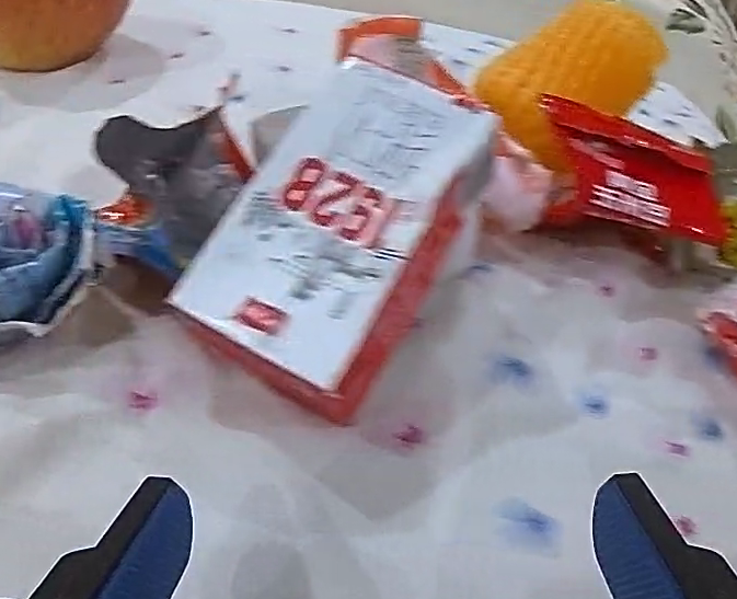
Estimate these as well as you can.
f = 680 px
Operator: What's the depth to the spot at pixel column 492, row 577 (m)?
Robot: The depth is 0.141 m.
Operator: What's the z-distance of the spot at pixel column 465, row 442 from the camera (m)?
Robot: About 0.170 m.
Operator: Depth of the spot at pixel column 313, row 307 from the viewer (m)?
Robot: Looks like 0.149 m.
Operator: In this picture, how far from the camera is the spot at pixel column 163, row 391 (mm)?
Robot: 164 mm or so.
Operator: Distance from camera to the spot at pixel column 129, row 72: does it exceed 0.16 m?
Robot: Yes
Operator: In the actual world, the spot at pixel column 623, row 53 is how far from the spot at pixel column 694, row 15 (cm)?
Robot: I get 76.1 cm.
